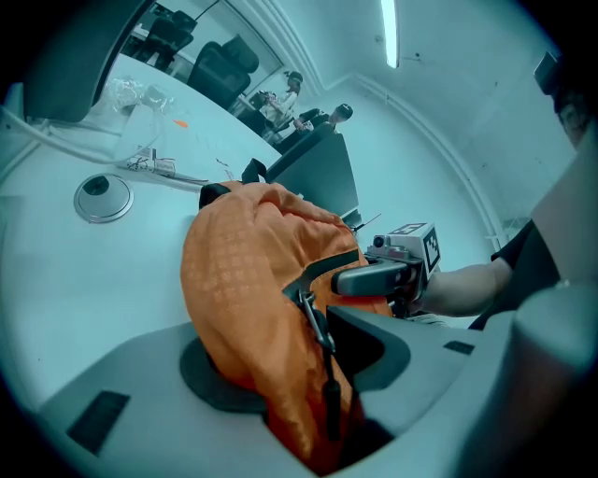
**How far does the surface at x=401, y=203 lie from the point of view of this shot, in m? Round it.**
The distance between the lens and the surface at x=401, y=203 is 1.9 m.

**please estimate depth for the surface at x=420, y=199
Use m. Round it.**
Looking through the camera, the surface at x=420, y=199 is about 1.7 m away.

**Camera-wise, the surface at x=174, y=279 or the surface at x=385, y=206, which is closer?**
Of the surface at x=174, y=279 and the surface at x=385, y=206, the lower depth value goes to the surface at x=174, y=279.

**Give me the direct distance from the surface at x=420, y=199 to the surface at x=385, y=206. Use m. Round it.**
As the crow flies, the surface at x=420, y=199 to the surface at x=385, y=206 is 0.6 m.

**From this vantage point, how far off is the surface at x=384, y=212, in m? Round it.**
From the viewpoint of this photo, the surface at x=384, y=212 is 2.0 m away.

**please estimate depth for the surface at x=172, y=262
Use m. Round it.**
The photo places the surface at x=172, y=262 at a depth of 0.1 m.

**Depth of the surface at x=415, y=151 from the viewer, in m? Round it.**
From the lens, the surface at x=415, y=151 is about 1.7 m away.

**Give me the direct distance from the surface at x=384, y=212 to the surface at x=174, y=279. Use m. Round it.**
Measured point to point, the surface at x=384, y=212 and the surface at x=174, y=279 are 2.4 m apart.

